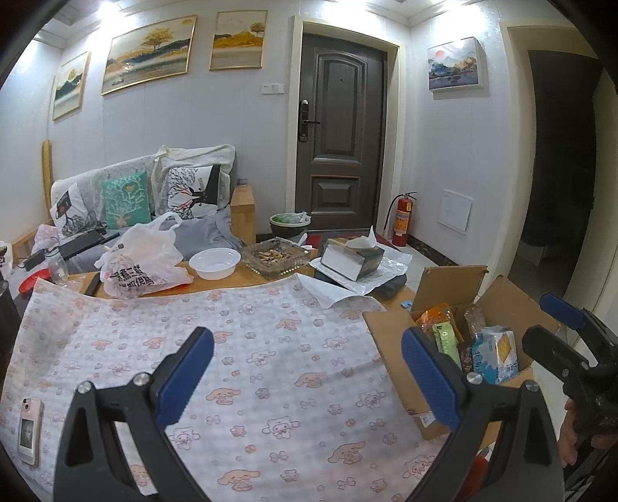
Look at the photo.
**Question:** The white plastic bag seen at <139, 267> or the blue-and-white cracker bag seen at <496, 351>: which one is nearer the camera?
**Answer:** The blue-and-white cracker bag, it seems.

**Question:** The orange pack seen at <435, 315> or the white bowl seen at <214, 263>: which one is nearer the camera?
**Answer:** The orange pack, it seems.

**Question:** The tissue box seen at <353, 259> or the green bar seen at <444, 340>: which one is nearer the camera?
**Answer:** The green bar, it seems.

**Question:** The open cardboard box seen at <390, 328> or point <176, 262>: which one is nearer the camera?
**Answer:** The open cardboard box seen at <390, 328>, it seems.

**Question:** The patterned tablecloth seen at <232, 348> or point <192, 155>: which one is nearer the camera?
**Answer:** The patterned tablecloth seen at <232, 348>, it seems.

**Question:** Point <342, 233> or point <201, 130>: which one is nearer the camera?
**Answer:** Point <201, 130>, it seems.

